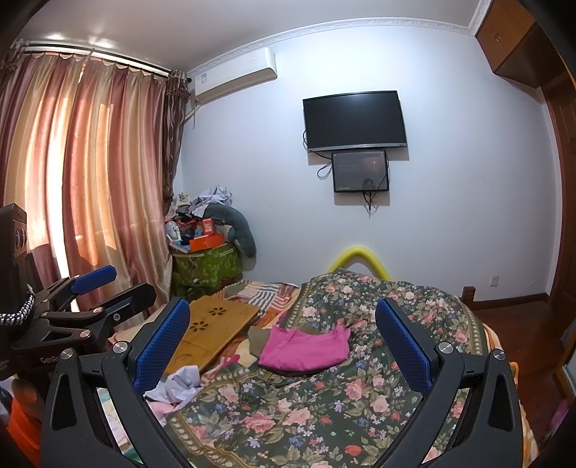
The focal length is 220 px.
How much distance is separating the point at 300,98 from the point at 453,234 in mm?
1611

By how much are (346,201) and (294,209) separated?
0.42 meters

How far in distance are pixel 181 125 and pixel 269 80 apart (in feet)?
3.43

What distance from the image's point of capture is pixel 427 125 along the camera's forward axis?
122.4 cm

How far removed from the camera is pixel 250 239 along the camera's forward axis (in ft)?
6.12

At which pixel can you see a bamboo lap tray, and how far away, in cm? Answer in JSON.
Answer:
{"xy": [212, 329], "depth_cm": 79.0}

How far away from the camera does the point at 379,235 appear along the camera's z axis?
154.8cm

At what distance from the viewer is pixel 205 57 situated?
1.65 meters

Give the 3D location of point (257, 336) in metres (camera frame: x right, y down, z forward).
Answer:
(-0.078, 0.325, 0.690)

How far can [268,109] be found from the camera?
66.35 inches

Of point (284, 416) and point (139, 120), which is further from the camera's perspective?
point (139, 120)

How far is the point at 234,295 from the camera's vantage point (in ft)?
3.84

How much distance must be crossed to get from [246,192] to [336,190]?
2.617ft

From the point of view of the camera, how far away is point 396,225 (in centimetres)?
148.6

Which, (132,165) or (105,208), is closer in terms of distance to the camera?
(105,208)

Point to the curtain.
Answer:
(90, 180)

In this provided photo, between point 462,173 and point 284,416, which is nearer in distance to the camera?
point 284,416

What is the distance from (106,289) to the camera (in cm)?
117.7

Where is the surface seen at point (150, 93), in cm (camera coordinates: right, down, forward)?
(-131.8, -146.3, 158.8)
